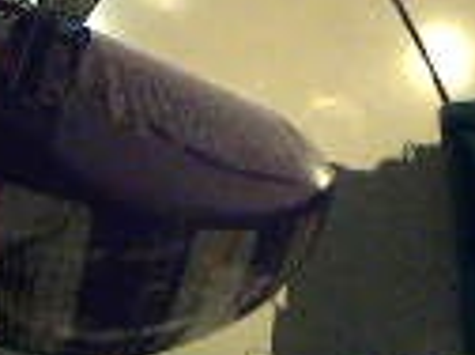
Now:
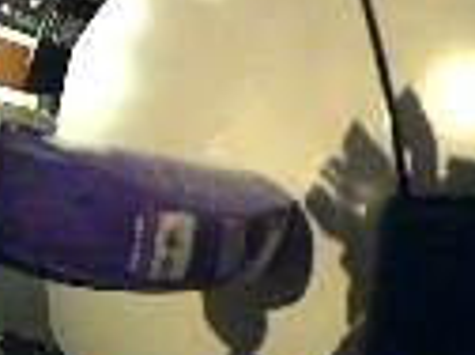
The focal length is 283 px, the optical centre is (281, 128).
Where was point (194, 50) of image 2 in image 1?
[207, 45]
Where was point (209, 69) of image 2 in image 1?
[230, 59]
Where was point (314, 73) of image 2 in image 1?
[347, 38]
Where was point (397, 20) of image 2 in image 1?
out of view
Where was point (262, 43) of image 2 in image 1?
[284, 22]
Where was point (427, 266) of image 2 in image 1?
out of view
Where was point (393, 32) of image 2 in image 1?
out of view
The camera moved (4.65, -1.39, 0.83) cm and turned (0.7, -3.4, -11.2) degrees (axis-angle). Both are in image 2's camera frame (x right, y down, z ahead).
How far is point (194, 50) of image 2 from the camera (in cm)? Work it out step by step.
In image 1: (207, 45)
Lens distortion: small
With the camera's turn undone = (207, 45) rotated by (-0.7, 3.4, 11.2) degrees = (242, 39)
Disparity in x = 242 − 194 = 48 px
Pixels from centre = 242 − 281 = -39 px
Depth = (focal length × move right − pixels from centre × move ahead) / disparity = (283 × 4.65 − (-39) × 0.83) / 48 = (1315.95 − (-32.37)) / 48 = 1348.32 / 48 = 28.1 cm
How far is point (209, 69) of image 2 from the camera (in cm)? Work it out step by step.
In image 1: (230, 59)
Lens distortion: small
With the camera's turn undone = (230, 59) rotated by (-0.7, 3.4, 11.2) degrees = (261, 56)
Disparity in x = 261 − 209 = 52 px
Pixels from centre = 261 − 281 = -20 px
Depth = (focal length × move right − pixels from centre × move ahead) / disparity = (283 × 4.65 − (-20) × 0.83) / 52 = (1315.95 − (-16.6)) / 52 = 1332.55 / 52 = 25.6 cm
